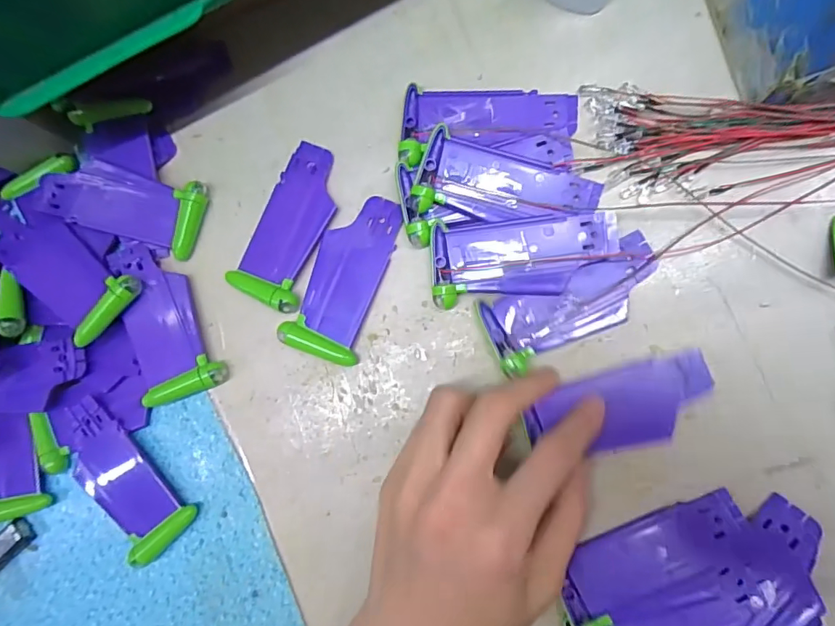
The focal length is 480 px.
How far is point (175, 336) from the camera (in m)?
0.257
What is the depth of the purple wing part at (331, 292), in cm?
25.6
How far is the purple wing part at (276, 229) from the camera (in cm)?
26.2
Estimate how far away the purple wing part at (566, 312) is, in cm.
23.7
